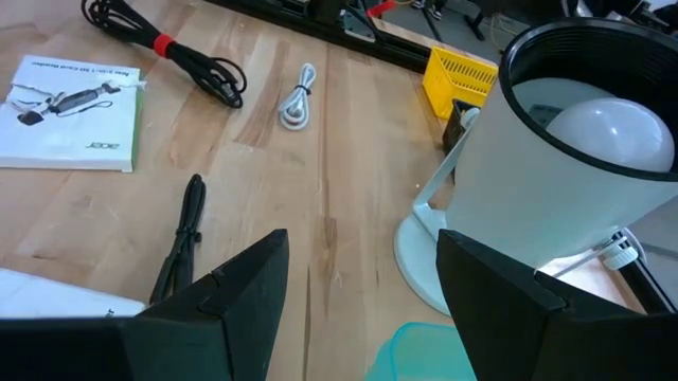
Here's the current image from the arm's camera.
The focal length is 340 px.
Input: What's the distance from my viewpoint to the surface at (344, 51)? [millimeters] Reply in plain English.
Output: From the viewpoint of this photo, the surface at (344, 51) is 529 mm away.
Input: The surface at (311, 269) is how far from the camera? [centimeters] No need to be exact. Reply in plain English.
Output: The depth of the surface at (311, 269) is 25 cm.
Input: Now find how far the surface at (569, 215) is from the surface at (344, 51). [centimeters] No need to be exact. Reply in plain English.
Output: Straight-line distance, the surface at (344, 51) to the surface at (569, 215): 44 cm.
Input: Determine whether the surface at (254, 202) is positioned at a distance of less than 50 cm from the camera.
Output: yep
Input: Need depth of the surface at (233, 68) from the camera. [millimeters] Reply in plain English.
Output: The surface at (233, 68) sits 392 mm from the camera.
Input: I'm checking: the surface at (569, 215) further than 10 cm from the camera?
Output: yep
